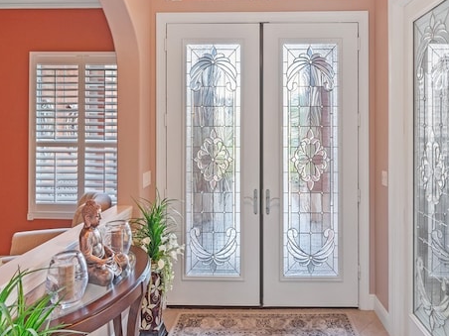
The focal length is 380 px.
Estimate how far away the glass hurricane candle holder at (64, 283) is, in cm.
149.7
